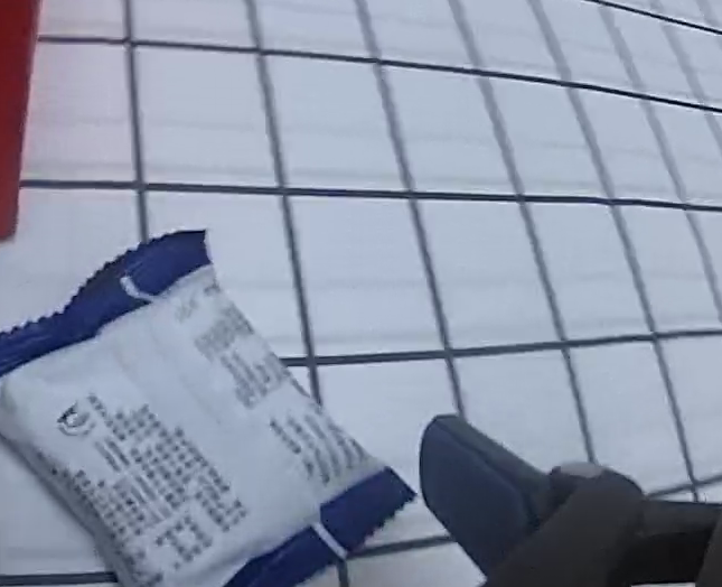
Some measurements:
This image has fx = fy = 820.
Input: Where along the depth axis is the spot at pixel <697, 546>, counting from the camera?
Output: 89 millimeters
Input: How far is the spot at pixel <124, 241> away from the spot at pixel <697, 546>?
Output: 149 millimeters
Input: distance camera the spot at pixel <131, 24>
Output: 224 millimeters
Input: The spot at pixel <371, 499> — depth?
Output: 179 millimeters
Input: What distance separates the spot at pixel <31, 411> from the camera?
Output: 157 millimeters
Input: Is the spot at pixel <124, 241> or the spot at pixel <700, 449> the nearer one?
Output: the spot at pixel <124, 241>
Input: Measure the straight-line distance from the spot at pixel <131, 24> to the spot at pixel <700, 449>.
Output: 212 millimeters
